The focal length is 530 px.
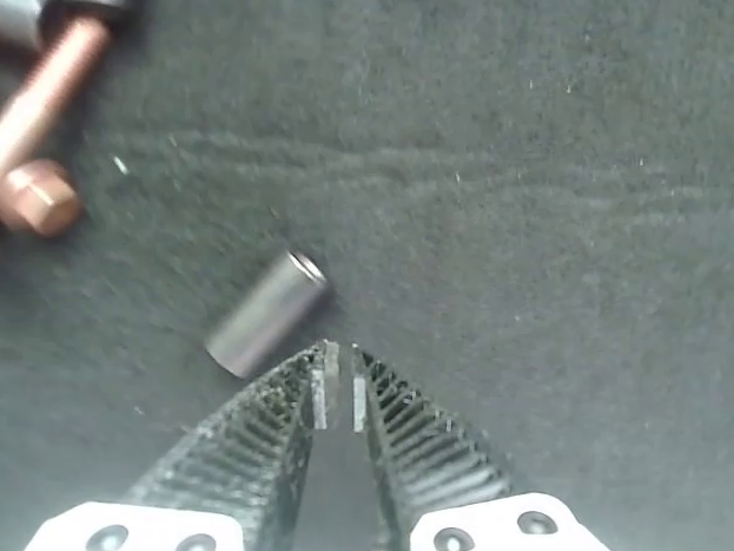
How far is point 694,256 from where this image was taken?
5.75 inches

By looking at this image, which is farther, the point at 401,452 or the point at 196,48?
the point at 196,48

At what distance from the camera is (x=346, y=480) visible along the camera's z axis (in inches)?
6.39

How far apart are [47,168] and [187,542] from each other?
4.48 inches

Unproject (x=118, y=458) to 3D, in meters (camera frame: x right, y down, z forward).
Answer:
(-0.076, 0.056, 0.165)

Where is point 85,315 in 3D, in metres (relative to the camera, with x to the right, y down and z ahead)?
(-0.083, 0.012, 0.159)

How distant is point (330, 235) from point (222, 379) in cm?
5.4

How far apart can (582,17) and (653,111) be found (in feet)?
0.103

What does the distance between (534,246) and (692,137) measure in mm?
50

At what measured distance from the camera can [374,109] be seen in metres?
0.147

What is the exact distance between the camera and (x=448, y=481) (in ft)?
0.280

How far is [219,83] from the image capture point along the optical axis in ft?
0.487

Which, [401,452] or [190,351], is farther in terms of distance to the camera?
[190,351]

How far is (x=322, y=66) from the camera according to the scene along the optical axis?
0.146m

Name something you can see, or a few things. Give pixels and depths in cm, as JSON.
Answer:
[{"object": "lone sleeve", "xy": [268, 314], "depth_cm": 14.8}]

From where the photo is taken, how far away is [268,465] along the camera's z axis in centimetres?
8.9

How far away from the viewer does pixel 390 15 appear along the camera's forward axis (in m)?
0.143
